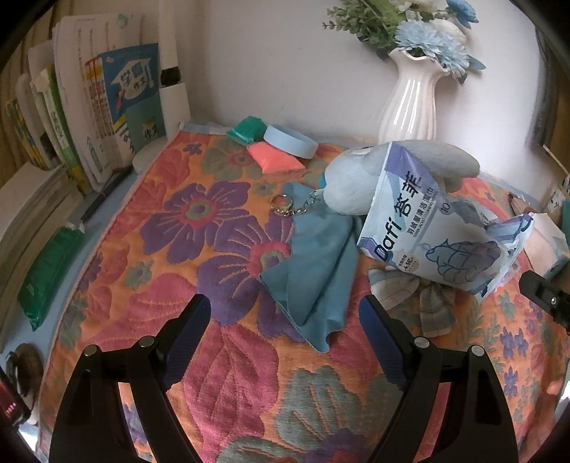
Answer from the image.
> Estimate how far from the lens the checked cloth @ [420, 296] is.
approximately 5.3 in
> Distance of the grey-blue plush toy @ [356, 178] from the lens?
approximately 5.6 in
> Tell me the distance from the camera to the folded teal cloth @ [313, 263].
approximately 5.8 in
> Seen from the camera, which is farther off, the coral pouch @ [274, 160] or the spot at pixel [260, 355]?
the coral pouch @ [274, 160]
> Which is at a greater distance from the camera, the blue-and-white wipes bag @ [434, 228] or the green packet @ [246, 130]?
the green packet
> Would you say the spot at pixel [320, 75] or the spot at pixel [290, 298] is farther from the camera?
the spot at pixel [320, 75]
